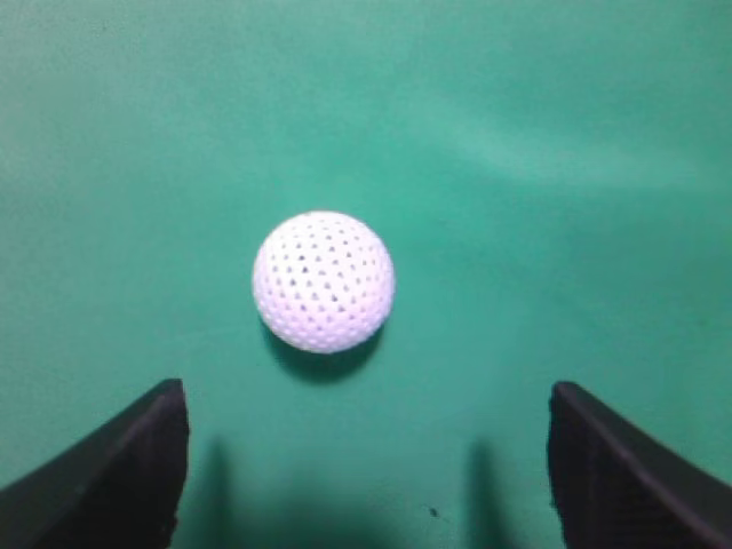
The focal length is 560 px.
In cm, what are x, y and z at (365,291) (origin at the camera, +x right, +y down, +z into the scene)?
(-0.1, 0.9, 14.2)

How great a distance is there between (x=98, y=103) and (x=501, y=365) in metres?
0.15

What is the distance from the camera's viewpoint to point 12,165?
0.568 ft

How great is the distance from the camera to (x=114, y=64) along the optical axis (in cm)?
16.6

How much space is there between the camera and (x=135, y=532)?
9.3 centimetres

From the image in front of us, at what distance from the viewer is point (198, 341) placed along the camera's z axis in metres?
0.19

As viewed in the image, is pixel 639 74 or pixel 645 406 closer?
pixel 639 74

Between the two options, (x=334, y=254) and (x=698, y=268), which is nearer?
(x=334, y=254)

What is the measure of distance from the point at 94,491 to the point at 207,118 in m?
0.12

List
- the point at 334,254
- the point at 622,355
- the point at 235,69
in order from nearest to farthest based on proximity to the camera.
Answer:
the point at 334,254
the point at 235,69
the point at 622,355

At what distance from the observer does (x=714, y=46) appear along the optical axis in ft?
0.56

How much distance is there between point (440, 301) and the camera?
0.19m

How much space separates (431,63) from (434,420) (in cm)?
12.0

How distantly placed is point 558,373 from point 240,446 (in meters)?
0.12

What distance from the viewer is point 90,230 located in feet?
0.59

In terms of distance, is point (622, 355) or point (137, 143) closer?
point (137, 143)

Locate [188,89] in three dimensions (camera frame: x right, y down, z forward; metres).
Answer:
(-0.054, -0.049, 0.169)

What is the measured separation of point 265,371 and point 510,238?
9.4 cm

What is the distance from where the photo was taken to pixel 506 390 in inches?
7.74

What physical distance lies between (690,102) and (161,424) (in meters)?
0.17

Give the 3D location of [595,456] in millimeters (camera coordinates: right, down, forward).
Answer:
(38, 34, 96)

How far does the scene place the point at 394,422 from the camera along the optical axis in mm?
199

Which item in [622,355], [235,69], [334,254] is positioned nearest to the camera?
[334,254]
